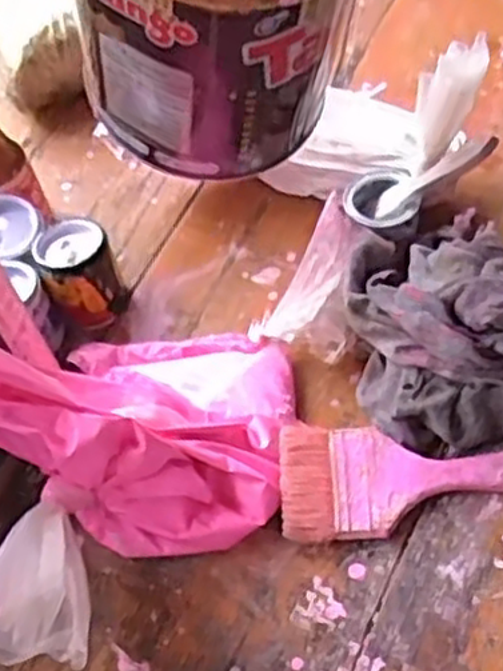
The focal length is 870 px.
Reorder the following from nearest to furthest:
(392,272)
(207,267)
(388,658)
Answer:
(388,658)
(392,272)
(207,267)

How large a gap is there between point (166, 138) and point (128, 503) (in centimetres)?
21.7

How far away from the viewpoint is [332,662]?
1.645 feet

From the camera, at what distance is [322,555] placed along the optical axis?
1.766ft

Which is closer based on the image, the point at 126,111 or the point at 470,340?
the point at 126,111

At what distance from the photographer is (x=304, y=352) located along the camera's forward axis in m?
0.622

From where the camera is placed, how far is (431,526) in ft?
1.781

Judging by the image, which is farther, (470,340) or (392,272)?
(392,272)

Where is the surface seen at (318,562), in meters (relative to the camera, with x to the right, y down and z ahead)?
(0.042, 0.144, 0.537)

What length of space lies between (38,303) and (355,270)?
0.742 ft

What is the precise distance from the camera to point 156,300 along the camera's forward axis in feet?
2.236

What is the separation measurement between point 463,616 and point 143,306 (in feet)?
1.098

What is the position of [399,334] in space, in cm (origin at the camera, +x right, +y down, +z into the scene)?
(9.8, 0.0, 57.3)

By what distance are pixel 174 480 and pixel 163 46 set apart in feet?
0.818

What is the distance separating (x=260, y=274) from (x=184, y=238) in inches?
2.84

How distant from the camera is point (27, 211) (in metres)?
0.671

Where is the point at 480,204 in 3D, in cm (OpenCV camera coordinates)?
(18.1, -10.1, 69.1)

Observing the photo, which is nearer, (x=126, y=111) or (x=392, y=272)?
(x=126, y=111)

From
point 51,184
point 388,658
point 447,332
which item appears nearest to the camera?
point 388,658

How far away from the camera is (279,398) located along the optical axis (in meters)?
0.594

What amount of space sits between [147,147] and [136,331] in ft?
0.599

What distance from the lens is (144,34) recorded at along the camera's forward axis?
435 millimetres

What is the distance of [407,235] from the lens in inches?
24.76
